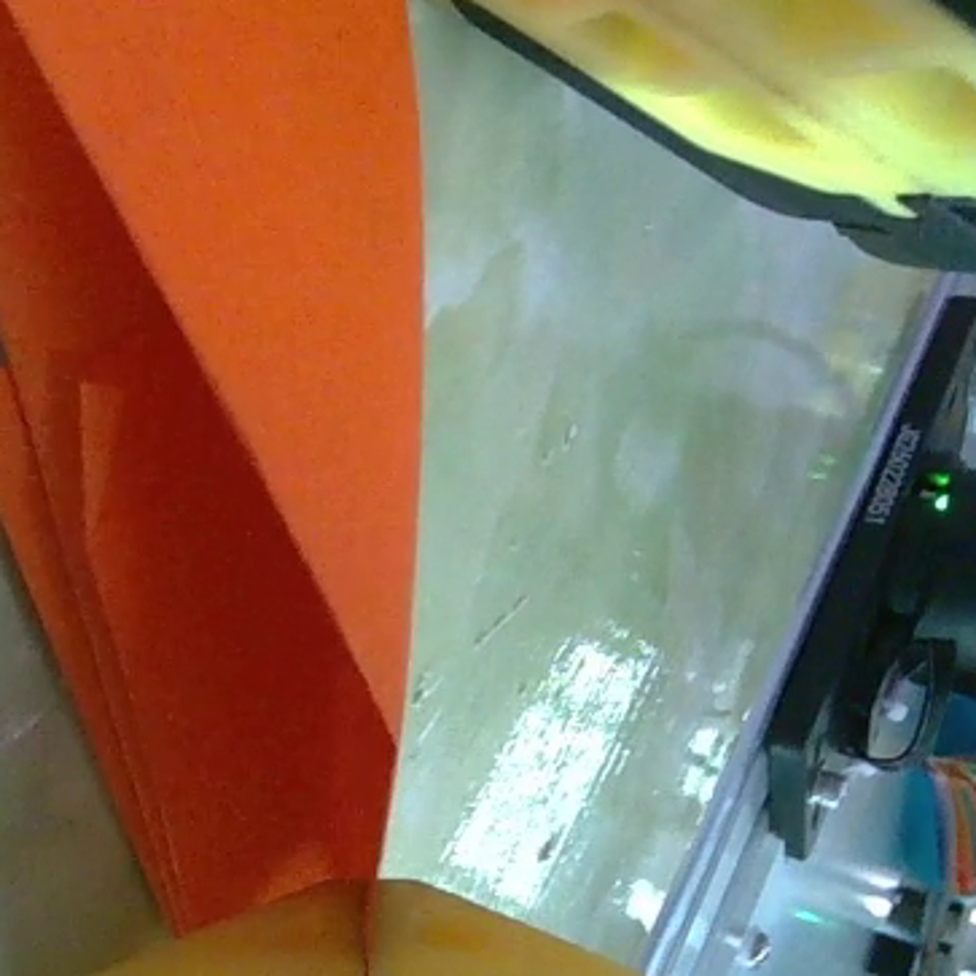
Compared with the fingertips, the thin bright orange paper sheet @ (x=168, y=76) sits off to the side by 12mm left.
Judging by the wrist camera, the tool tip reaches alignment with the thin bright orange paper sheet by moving up.
